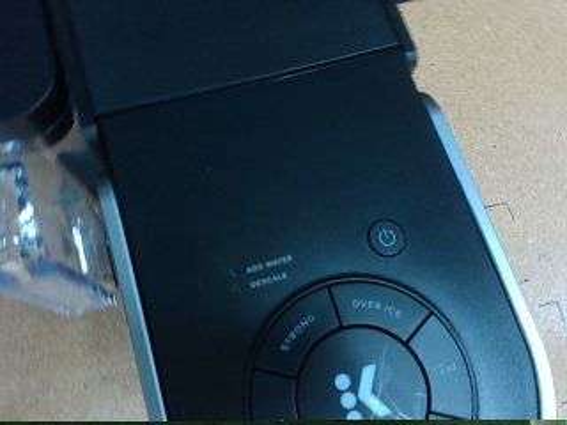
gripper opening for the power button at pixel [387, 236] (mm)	11
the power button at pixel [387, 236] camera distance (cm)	17.3
